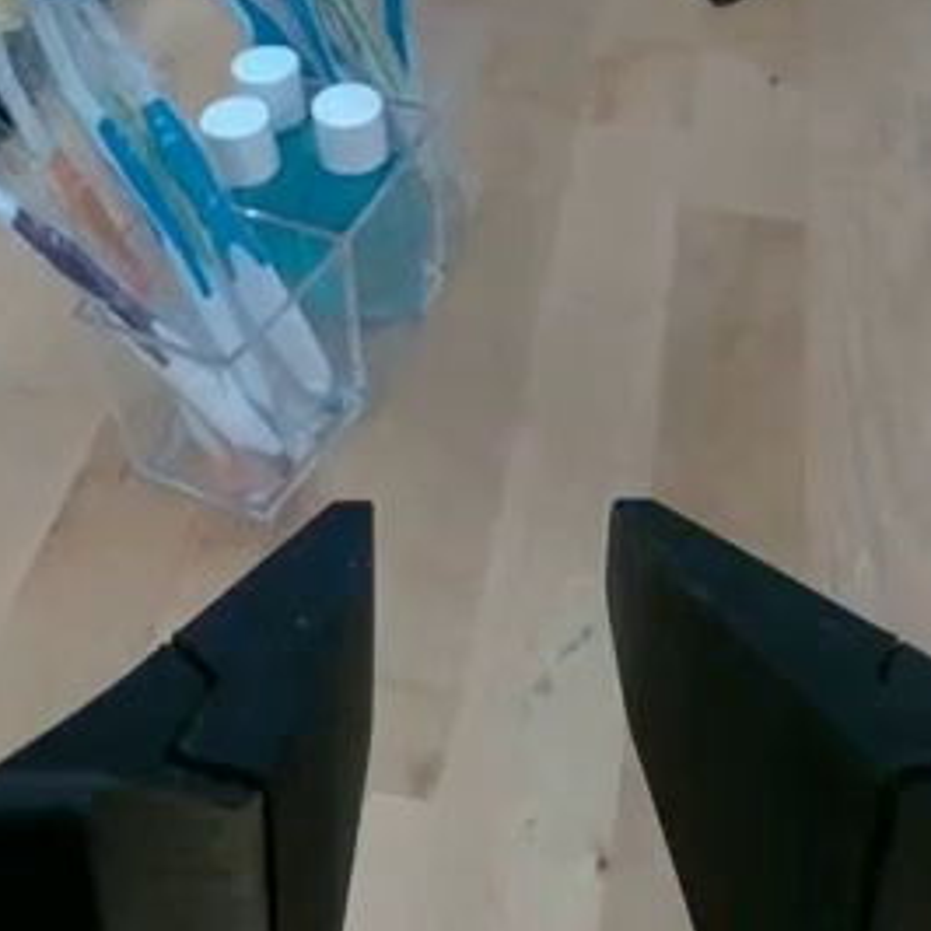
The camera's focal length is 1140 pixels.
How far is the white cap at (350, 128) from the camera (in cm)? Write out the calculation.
Physical span ≈ 2.7 cm
Edges: (350, 85), (350, 173)
Span in pixels = 173 − 85 = 88 px
Depth = focal length × physical span / span in pixels = 1140 × 2.7 / 88 = 35.0 cm
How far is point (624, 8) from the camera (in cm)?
54.7
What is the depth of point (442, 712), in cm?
32.0
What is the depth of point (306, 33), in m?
0.373
